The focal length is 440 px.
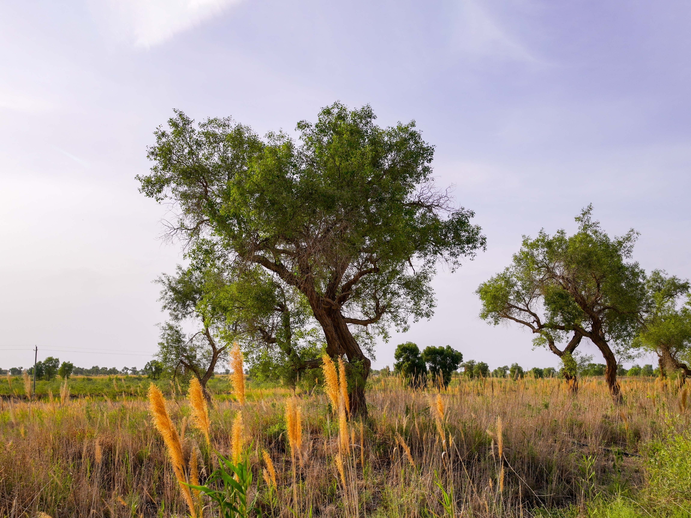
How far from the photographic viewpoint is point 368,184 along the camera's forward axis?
1048 cm

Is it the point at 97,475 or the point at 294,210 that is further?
the point at 294,210

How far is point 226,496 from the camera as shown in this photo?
248 cm

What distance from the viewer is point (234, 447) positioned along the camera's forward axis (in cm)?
234

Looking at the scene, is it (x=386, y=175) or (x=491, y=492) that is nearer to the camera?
(x=491, y=492)

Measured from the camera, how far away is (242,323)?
35.9ft

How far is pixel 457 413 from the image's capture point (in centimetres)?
901

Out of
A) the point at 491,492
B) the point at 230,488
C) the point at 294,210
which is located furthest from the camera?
the point at 294,210

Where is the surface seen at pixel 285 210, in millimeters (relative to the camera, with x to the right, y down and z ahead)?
(-1252, -1013, 9200)

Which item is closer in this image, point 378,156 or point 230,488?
point 230,488

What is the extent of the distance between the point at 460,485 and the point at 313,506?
206 cm

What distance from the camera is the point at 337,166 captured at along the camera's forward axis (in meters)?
9.95

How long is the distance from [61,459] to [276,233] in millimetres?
5235

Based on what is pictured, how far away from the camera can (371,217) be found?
988cm

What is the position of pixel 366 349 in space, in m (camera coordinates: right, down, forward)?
(0.59, 2.50, 12.23)

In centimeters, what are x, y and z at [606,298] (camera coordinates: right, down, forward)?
(1077, 163, 1813)

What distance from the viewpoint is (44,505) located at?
188 inches

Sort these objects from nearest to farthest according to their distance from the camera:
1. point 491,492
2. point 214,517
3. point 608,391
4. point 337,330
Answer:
point 214,517 < point 491,492 < point 337,330 < point 608,391

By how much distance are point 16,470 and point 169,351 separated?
18.1m

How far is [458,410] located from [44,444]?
730 cm

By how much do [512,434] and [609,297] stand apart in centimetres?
1257

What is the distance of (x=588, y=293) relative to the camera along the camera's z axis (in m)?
18.5

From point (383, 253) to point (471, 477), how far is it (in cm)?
488
